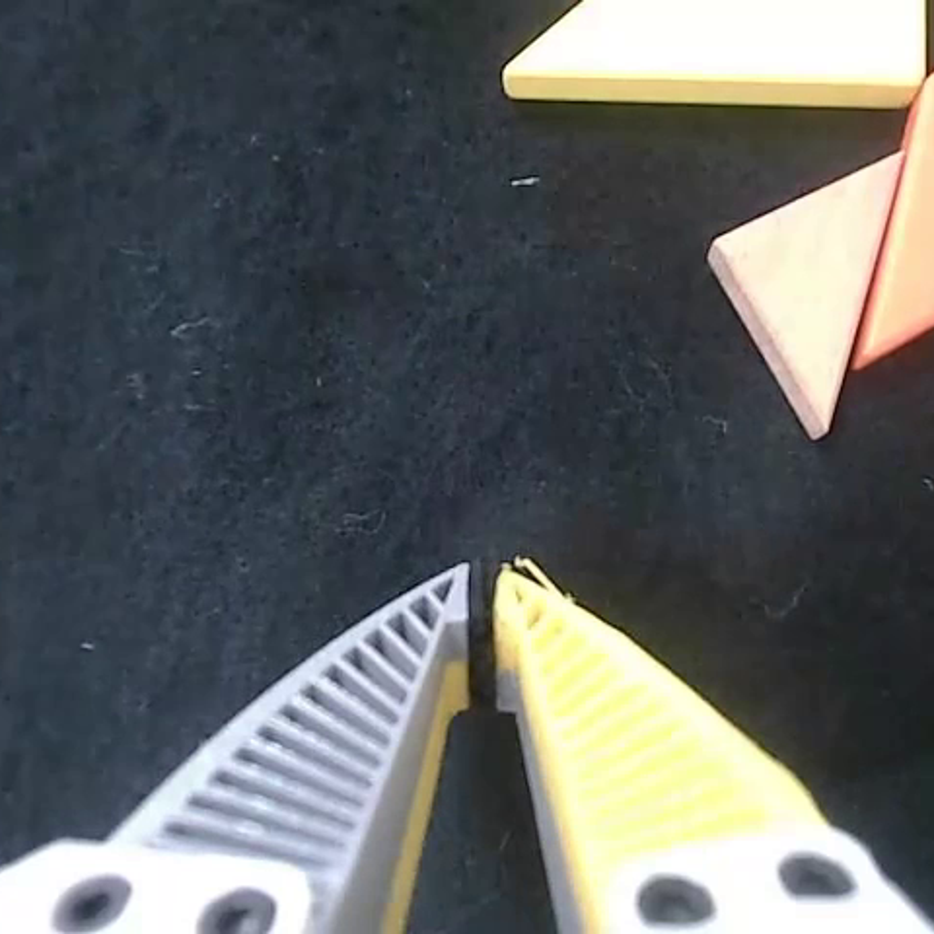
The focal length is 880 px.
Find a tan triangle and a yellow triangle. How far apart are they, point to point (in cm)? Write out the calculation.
Tan triangle: pixel (794, 271), depth ≈ 14.4 cm
Yellow triangle: pixel (794, 53), depth ≈ 15.0 cm
Offset across the image ≈ 3.8 cm
Depth offset = 15.0 − 14.4 = 0.6 cm
Straight-line distance = √(offset across the image² + depth offset²) = √(3.8² + 0.6²) = 3.8 cm
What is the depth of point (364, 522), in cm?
14.5
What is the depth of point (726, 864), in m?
0.074
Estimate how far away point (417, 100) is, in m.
0.155
